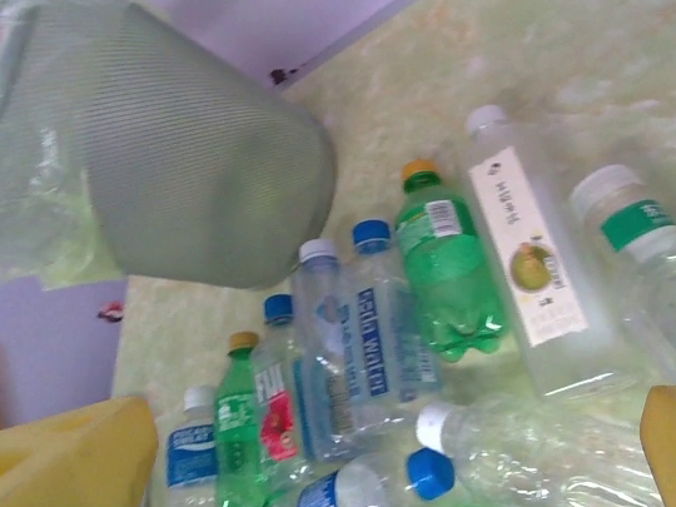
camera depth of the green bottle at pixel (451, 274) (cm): 31.6
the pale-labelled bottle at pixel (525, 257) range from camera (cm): 28.3
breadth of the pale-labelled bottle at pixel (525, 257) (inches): 2.1
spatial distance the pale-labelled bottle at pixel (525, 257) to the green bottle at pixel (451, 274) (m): 0.052
